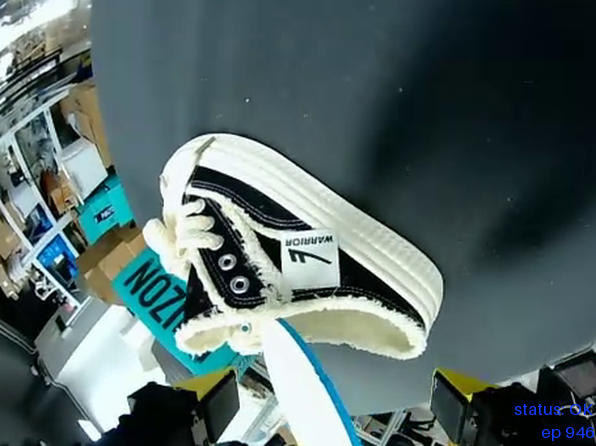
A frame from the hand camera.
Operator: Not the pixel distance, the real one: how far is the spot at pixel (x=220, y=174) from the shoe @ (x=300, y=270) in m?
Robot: 0.090 m
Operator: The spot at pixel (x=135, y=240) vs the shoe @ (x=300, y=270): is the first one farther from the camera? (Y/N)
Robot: Y
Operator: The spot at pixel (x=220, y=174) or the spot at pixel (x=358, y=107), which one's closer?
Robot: the spot at pixel (x=358, y=107)
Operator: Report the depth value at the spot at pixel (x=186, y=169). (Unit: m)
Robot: 0.194 m
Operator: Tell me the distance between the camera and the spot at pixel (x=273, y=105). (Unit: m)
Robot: 0.175 m
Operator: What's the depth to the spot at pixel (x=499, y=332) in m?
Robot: 0.157 m
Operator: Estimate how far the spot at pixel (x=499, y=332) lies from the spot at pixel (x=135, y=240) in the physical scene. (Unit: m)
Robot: 2.146 m
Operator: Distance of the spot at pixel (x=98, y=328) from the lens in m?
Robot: 2.570 m
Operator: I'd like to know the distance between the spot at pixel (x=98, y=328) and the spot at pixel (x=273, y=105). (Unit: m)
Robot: 3.677 m
